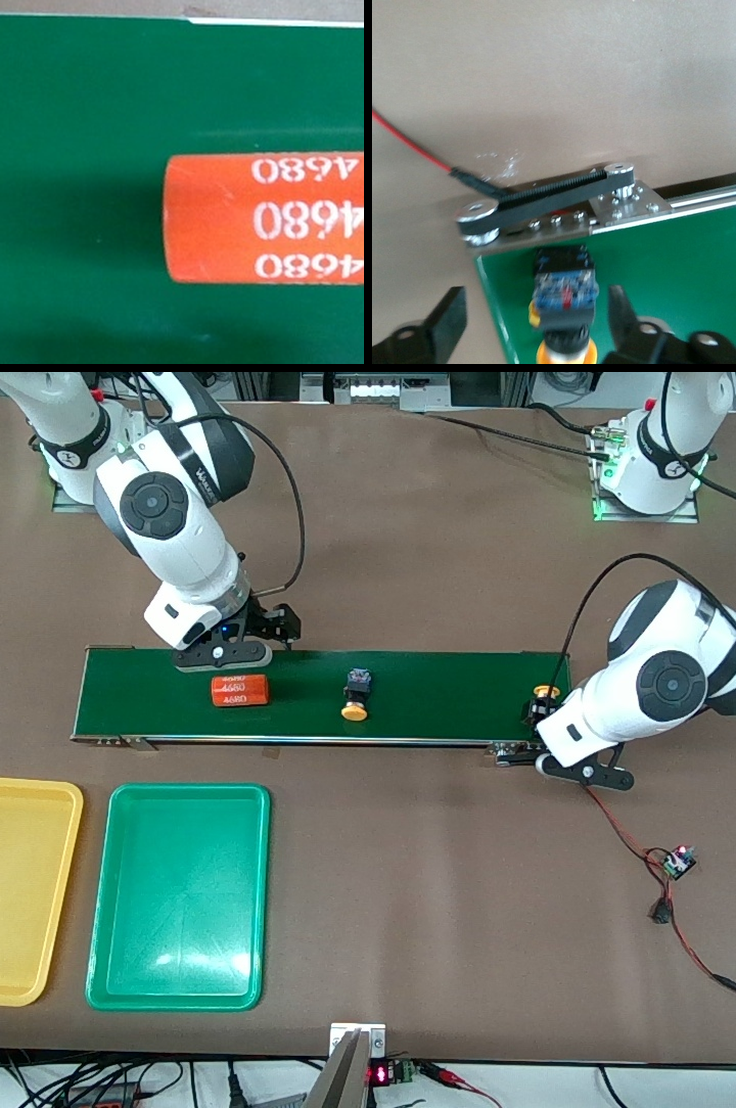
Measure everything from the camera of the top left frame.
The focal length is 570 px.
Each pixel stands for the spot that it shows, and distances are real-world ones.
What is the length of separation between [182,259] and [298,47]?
0.092 metres

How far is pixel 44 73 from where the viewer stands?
0.224 m

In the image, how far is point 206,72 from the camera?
0.709 feet

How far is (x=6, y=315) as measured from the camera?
0.791 ft

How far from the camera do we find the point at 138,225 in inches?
9.01

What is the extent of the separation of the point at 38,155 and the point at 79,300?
0.063m

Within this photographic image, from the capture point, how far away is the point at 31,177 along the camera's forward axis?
231mm

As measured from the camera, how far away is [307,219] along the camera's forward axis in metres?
0.173

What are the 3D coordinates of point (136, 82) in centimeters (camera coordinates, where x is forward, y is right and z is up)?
(22.0, -1.8, 3.9)

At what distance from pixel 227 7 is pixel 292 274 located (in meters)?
0.152

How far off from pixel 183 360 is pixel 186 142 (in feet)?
0.296

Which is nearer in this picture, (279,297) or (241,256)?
(241,256)

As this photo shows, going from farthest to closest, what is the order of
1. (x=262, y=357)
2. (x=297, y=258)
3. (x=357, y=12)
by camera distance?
(x=357, y=12)
(x=262, y=357)
(x=297, y=258)

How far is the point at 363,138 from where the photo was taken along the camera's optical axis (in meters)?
0.213

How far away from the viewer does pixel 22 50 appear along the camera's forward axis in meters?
0.223

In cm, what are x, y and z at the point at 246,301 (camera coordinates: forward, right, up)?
(22.8, 2.6, -4.8)

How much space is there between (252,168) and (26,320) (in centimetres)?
12.5

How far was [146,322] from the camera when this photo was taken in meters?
0.234

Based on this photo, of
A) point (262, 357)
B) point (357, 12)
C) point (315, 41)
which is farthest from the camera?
point (357, 12)

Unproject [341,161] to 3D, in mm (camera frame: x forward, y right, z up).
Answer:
(181, 51, 6)

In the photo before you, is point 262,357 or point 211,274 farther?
point 262,357

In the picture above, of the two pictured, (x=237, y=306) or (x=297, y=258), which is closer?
(x=297, y=258)

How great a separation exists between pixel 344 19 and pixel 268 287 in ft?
0.447
